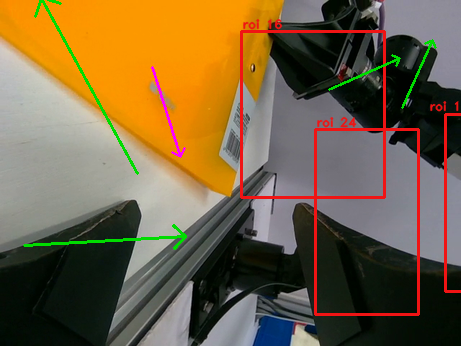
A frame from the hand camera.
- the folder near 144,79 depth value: 0.146m.
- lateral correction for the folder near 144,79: Left.
